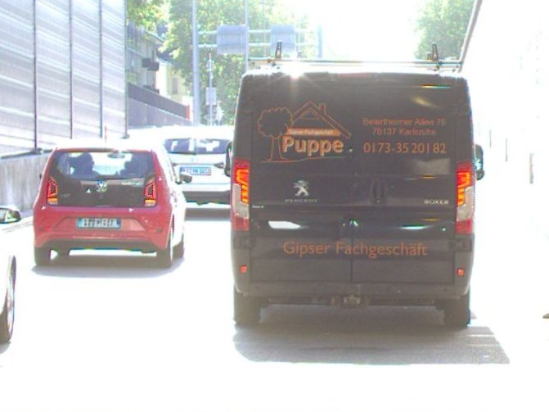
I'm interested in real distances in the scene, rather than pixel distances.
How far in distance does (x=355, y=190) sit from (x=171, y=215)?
9.54m

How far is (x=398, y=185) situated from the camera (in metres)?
22.5

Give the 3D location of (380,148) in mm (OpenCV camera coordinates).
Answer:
(848, -456, 22485)

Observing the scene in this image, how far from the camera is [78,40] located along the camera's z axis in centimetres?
5085

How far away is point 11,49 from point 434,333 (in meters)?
21.1

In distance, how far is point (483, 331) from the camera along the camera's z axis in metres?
23.3

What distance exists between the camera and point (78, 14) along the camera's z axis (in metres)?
51.0

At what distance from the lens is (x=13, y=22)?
43.5m

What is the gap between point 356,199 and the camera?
22.5 m

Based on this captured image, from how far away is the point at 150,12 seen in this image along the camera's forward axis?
6369 centimetres

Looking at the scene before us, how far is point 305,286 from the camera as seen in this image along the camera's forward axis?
2254 centimetres

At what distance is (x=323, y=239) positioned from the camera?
73.6 ft

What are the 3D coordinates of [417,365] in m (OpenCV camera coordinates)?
(1.02, 1.13, 19.95)

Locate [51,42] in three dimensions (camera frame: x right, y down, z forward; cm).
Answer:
(-376, -275, 4749)
